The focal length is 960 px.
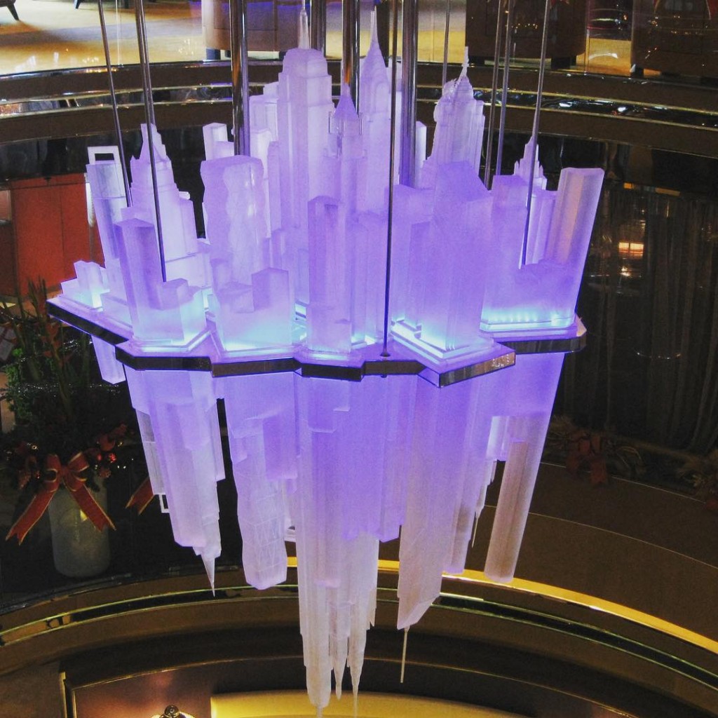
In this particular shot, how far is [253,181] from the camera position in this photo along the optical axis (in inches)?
55.4

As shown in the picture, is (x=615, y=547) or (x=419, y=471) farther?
(x=615, y=547)

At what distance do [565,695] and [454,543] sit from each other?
3.74 metres

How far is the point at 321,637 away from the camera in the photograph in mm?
1934

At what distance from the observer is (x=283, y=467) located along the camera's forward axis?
1651 mm

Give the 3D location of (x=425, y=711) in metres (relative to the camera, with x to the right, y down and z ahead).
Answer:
(0.38, 1.98, 5.41)

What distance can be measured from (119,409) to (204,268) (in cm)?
343

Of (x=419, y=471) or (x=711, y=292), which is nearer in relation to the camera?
(x=419, y=471)

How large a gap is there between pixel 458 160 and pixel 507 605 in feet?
12.7

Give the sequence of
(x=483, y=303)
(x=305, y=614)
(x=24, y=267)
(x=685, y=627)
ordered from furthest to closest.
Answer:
(x=24, y=267) > (x=685, y=627) > (x=305, y=614) > (x=483, y=303)

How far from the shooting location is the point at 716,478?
5406 mm

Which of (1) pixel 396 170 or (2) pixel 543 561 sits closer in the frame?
(1) pixel 396 170

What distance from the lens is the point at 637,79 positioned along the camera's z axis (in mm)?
4957

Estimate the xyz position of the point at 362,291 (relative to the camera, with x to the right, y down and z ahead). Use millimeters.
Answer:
(6, -102, 1447)

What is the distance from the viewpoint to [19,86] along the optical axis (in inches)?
198

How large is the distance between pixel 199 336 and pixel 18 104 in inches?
155

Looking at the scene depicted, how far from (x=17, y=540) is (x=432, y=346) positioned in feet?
13.3

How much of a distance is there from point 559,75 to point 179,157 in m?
2.08

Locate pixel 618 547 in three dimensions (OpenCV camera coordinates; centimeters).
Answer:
(137, 100, 509)

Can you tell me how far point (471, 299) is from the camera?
4.63 feet

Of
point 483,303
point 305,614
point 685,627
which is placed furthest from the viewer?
point 685,627

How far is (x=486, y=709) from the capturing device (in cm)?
539

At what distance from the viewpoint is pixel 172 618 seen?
515cm
